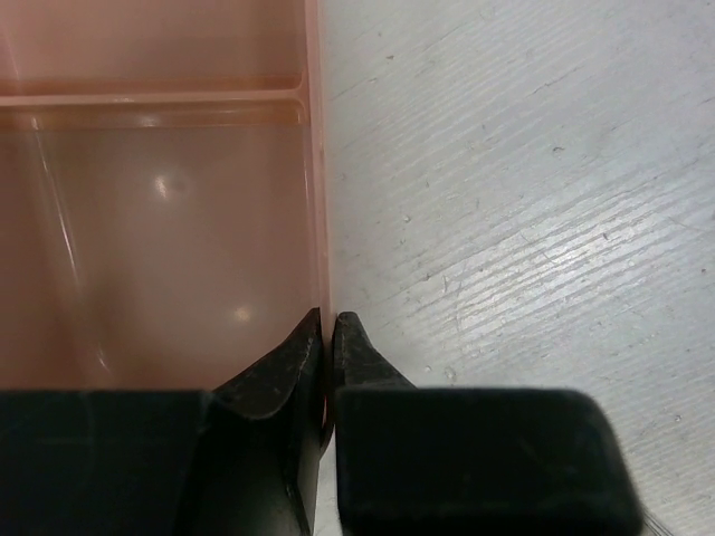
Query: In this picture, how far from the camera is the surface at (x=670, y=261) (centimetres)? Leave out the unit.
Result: 15.6
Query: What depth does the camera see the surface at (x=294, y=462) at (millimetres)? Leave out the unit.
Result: 62
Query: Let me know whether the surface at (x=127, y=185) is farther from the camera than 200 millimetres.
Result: No.
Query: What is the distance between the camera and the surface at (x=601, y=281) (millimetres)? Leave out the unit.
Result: 159
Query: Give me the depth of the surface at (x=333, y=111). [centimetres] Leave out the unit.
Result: 15.3
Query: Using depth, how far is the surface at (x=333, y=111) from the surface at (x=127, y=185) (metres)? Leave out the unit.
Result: 0.079
